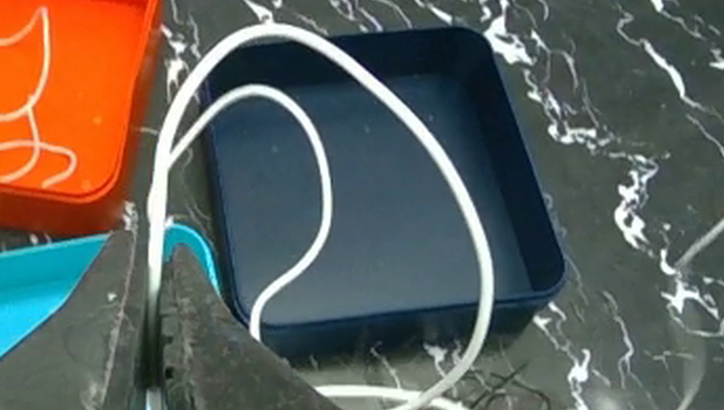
What is the depth value of the spot at (344, 82)?
A. 61.8 centimetres
B. 27.7 centimetres
C. 92.4 centimetres
D. 41.4 centimetres
Answer: A.
The spot at (614, 67) farther than the spot at (247, 302) by?
A. 1.6 centimetres
B. 6.3 centimetres
C. 12.6 centimetres
D. 3.1 centimetres
Answer: C.
Find the depth of the spot at (628, 342).
A. 83.2 centimetres
B. 57.6 centimetres
Answer: B.
What's the depth to the spot at (57, 168)?
A. 111.5 centimetres
B. 55.4 centimetres
Answer: B.
Depth reading at the spot at (511, 195)?
A. 27.5 centimetres
B. 6.1 centimetres
C. 58.4 centimetres
D. 12.9 centimetres
Answer: C.
How far does the spot at (492, 105) lie from the point of view of this shot?
A. 59.3 centimetres
B. 14.9 centimetres
C. 7.4 centimetres
D. 29.7 centimetres
Answer: A.
